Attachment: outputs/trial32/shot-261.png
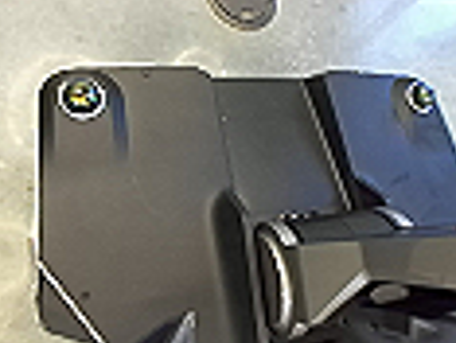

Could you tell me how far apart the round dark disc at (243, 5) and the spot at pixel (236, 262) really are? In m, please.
0.729 m
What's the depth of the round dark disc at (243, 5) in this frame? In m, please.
0.906 m
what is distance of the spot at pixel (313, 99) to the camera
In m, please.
0.595 m
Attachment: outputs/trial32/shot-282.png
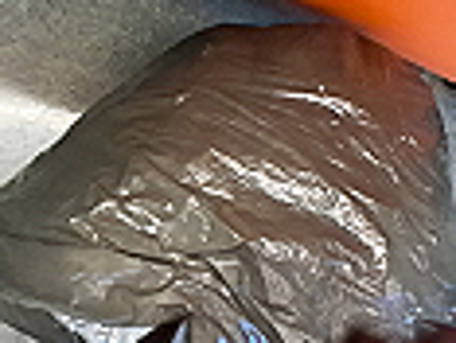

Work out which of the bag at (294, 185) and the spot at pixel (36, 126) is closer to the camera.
the bag at (294, 185)
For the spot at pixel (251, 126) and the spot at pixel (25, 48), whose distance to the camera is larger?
the spot at pixel (25, 48)
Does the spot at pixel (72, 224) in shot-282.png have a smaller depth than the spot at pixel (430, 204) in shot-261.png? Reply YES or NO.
YES
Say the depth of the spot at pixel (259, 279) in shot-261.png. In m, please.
0.388 m
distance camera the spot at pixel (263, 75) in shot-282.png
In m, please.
0.189 m
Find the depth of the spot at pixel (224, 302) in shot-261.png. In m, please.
0.406 m
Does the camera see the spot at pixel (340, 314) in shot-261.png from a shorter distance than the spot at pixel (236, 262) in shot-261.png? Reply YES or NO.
YES
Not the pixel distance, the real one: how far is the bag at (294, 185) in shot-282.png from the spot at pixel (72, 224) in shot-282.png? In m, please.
0.094 m
